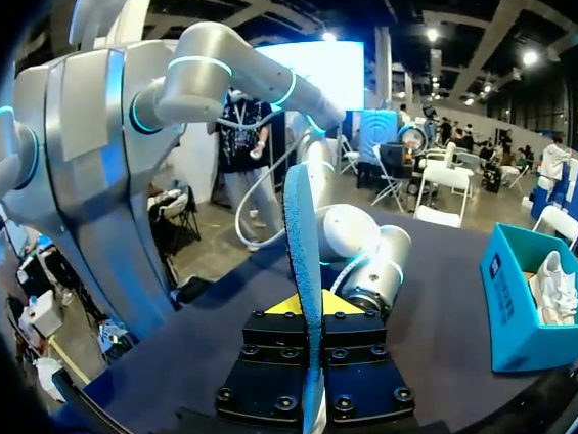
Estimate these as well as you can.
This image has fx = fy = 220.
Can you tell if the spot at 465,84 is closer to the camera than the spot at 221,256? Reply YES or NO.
NO
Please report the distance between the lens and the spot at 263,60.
0.34 metres
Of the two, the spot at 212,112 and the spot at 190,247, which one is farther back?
The spot at 190,247
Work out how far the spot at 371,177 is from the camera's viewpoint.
3.27 metres
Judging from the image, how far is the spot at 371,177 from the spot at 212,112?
3.34 metres
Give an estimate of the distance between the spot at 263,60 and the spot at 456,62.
6.30 metres
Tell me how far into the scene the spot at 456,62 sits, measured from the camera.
3.16 metres
